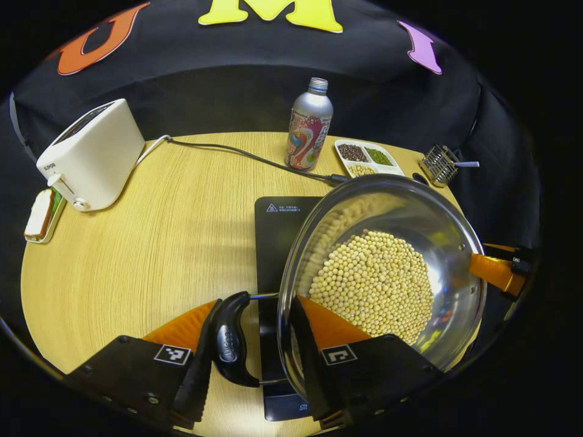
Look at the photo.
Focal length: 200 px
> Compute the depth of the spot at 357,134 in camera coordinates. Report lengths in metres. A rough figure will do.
0.47m or so.
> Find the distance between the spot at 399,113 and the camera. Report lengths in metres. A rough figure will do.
Maybe 0.42m.
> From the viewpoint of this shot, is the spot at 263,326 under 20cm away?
Yes
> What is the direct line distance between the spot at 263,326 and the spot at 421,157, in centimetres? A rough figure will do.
Around 62cm, point to point.
